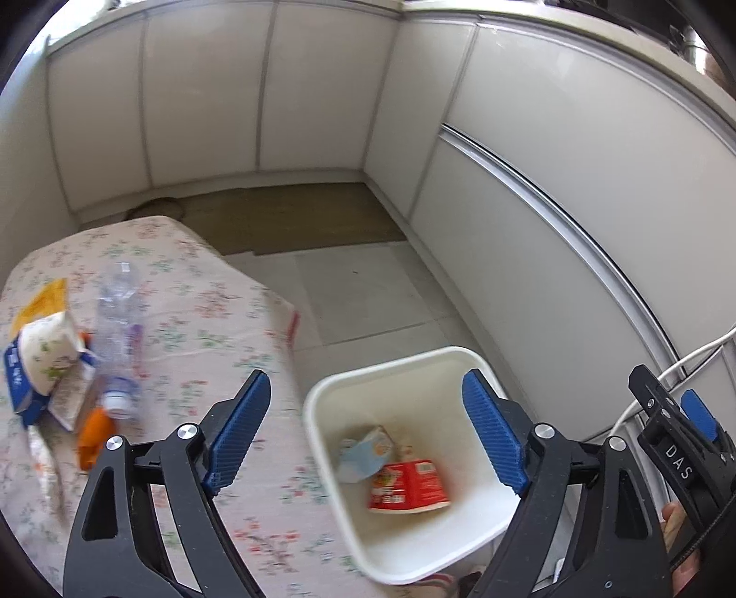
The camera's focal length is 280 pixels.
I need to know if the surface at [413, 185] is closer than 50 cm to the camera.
no

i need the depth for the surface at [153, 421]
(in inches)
7.8 in, roughly.

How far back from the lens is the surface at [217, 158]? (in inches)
Depth: 30.2 in.

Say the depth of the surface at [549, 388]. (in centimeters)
Depth: 44.6 cm.

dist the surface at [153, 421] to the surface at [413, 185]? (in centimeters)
Just about 79.2 cm.

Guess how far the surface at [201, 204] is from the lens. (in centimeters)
83.0 cm, roughly.

